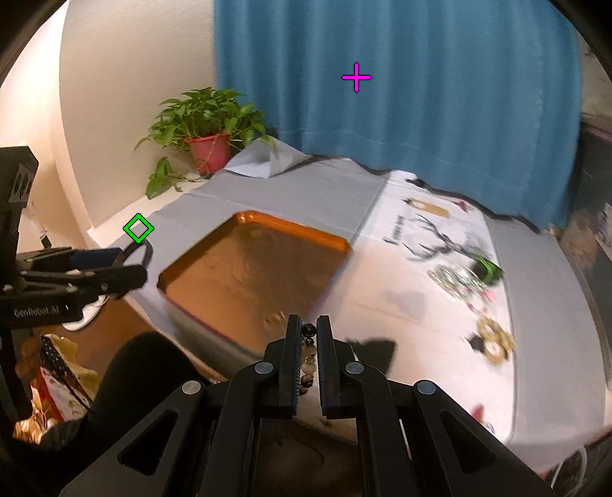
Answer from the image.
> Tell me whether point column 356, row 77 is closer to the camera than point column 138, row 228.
No
